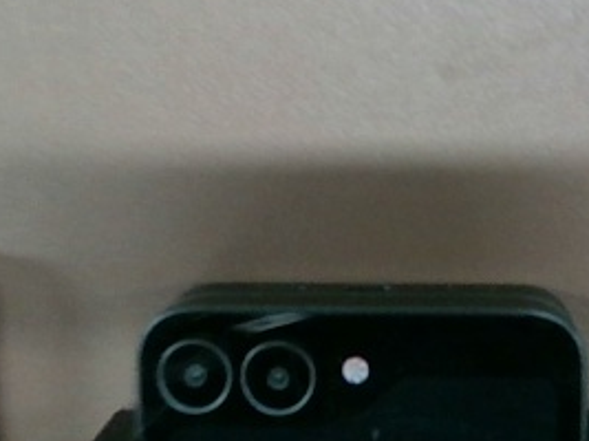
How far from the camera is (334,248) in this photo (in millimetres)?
149

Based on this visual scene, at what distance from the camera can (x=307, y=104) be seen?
145 millimetres

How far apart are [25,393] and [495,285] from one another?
0.284 feet

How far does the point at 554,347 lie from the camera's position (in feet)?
0.406

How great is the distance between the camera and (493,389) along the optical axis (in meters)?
0.126

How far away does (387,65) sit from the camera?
5.53 inches

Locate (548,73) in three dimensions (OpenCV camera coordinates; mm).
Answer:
(42, -24, 135)

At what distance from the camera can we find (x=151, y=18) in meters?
0.147

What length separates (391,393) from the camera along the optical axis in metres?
0.129

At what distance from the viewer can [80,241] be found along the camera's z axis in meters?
0.158

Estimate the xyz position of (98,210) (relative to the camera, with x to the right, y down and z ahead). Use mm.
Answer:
(-34, -2, 156)

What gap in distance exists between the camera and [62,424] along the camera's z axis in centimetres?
16.5

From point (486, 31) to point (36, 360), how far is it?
99mm

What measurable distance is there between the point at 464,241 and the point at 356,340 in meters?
0.029

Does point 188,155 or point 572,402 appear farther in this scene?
point 188,155

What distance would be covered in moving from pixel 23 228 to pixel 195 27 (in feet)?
0.155

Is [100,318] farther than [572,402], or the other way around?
[100,318]

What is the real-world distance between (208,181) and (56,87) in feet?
0.102

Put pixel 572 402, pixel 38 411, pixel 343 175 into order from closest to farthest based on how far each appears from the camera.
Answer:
pixel 572 402, pixel 343 175, pixel 38 411

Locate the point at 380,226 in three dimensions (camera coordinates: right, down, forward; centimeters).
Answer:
(1.5, 0.1, 14.6)

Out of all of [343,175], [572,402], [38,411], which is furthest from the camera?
[38,411]

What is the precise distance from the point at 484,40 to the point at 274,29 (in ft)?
0.116

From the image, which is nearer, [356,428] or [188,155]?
[356,428]
